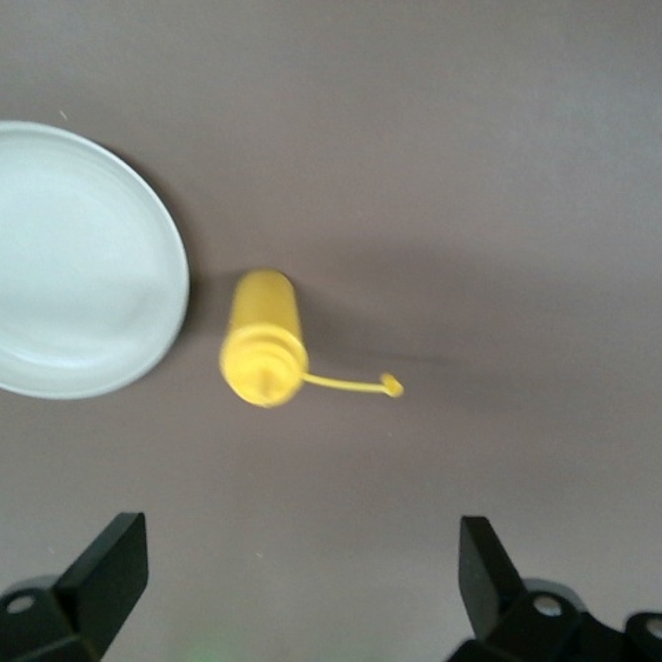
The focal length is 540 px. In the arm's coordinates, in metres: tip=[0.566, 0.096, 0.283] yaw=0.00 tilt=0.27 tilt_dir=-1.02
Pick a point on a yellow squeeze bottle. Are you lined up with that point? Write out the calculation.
Yellow squeeze bottle: pixel (265, 362)
Where the gripper would land: (285, 360)
Gap right in the picture ≈ -0.011 m
Gap up in the picture ≈ -0.001 m
Picture right, in the arm's axes = (cos(yaw), sin(yaw)) = (cos(0.00), sin(0.00)) = (1.000, 0.000)
Picture up, in the arm's axes = (-sin(yaw), cos(yaw)) = (0.000, 1.000)
Move = gap right × picture right + gap up × picture up = -0.011 × (1.000, 0.000) + (-0.001) × (0.000, 1.000) = (-0.011, -0.001) m
Target = tip + move = (0.566, 0.096) + (-0.011, -0.001) = (0.555, 0.095) m
Distance to move = √((-0.011)² + (-0.001)²) = 0.011 m
Lined up (within 0.02 m)? 0.011 < 0.02, so yes
